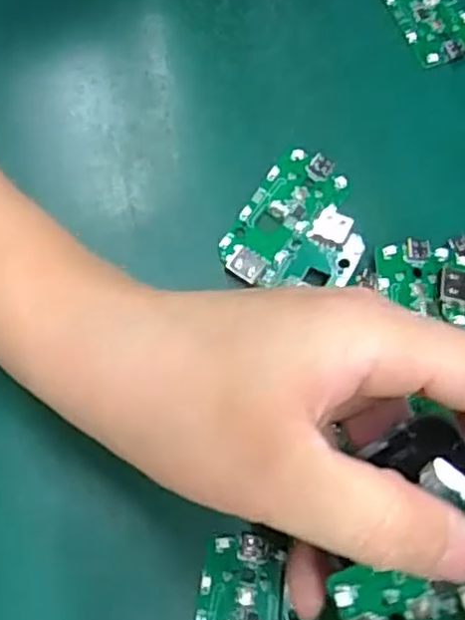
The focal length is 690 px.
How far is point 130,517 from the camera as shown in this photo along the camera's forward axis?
0.809 feet

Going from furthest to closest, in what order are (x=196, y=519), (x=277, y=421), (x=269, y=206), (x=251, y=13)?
(x=251, y=13) → (x=269, y=206) → (x=196, y=519) → (x=277, y=421)

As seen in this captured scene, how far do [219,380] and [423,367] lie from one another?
4.8 cm

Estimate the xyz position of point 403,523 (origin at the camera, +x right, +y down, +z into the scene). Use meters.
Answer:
(0.036, 0.045, 0.150)

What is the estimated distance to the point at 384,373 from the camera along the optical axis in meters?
0.162

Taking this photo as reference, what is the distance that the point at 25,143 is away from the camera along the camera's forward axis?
28.6 cm

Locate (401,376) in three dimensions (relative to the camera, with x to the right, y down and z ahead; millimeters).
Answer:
(39, 15, 164)

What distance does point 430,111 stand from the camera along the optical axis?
1.006ft

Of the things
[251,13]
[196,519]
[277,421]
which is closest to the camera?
[277,421]

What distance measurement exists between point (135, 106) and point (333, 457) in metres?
0.192

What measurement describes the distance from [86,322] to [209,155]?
0.143 m

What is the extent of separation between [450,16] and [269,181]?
121 mm

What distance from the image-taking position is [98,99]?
0.292 meters

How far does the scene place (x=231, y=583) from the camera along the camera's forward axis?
0.239 m

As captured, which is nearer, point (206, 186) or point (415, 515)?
point (415, 515)

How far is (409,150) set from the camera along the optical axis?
299 millimetres

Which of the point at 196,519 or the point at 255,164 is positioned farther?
the point at 255,164

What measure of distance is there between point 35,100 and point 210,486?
0.207m

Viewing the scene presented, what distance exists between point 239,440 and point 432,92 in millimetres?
220

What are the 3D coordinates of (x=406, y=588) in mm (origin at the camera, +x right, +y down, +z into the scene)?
(41, 66, 170)

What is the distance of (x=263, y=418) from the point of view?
0.151m

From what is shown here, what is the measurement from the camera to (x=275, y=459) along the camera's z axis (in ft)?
0.496

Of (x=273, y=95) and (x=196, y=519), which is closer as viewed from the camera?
(x=196, y=519)
